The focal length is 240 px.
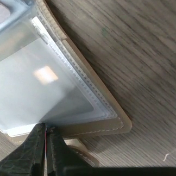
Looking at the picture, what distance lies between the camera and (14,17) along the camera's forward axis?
0.303 feet

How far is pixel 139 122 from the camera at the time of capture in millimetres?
120

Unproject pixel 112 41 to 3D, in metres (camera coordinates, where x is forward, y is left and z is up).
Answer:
(0.096, -0.009, 0.018)

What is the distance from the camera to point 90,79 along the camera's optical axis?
10.6 centimetres

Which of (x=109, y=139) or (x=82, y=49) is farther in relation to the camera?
(x=109, y=139)

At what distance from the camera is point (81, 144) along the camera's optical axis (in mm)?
148

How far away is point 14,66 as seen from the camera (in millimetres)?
113

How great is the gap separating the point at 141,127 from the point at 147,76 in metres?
0.032

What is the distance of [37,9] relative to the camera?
0.090 metres

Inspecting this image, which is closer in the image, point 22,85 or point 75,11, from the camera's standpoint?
point 75,11

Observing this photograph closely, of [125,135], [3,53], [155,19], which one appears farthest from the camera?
[125,135]

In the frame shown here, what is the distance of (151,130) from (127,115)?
14 mm

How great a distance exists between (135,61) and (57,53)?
32 millimetres

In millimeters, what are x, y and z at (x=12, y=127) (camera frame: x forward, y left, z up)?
(156, 52, -27)

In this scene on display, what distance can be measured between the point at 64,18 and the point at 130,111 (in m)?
0.054

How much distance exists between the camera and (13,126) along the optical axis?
0.508 feet

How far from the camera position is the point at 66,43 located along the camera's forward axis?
9.7 centimetres
